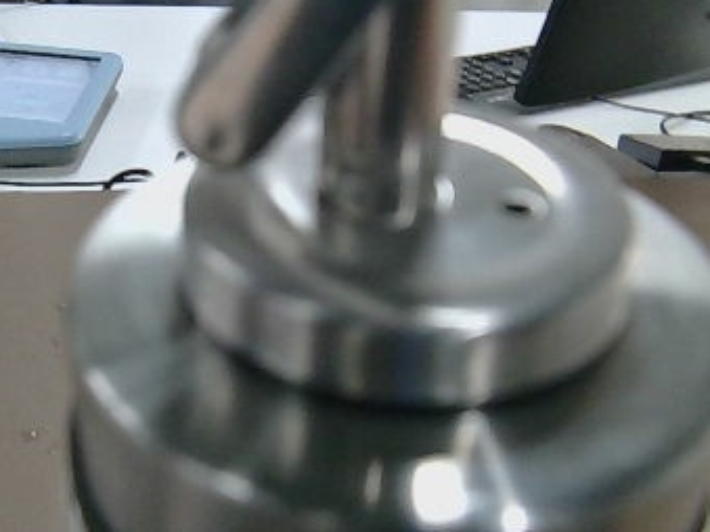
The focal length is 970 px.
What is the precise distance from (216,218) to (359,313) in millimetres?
28

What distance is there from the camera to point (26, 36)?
108.7 centimetres

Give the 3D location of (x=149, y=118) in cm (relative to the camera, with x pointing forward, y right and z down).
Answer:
(93.9, -20.1, -14.5)

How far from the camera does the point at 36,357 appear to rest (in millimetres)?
454

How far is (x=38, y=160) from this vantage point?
0.81 m

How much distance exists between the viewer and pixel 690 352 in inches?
6.22

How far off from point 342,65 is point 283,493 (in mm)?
56

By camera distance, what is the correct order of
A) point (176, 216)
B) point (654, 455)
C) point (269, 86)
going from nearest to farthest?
point (269, 86), point (654, 455), point (176, 216)

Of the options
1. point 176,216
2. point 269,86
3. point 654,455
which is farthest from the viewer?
point 176,216

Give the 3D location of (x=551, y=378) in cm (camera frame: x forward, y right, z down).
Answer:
(13.9, 2.7, 1.6)

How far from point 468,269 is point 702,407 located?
4.4 cm

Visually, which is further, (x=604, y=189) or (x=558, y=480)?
(x=604, y=189)

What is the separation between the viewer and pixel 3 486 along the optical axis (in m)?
0.38

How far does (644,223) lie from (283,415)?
0.08 metres

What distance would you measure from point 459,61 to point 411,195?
104.2 cm

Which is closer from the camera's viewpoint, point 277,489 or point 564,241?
point 277,489

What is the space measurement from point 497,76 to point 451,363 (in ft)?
3.36

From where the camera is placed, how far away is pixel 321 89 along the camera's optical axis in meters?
0.12

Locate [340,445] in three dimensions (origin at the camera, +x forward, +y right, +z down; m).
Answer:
(0.130, -0.002, 0.024)

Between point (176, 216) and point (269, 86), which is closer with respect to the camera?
point (269, 86)

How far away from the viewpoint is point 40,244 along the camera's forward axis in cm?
53.9

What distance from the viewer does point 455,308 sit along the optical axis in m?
0.13

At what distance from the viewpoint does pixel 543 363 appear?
136 mm
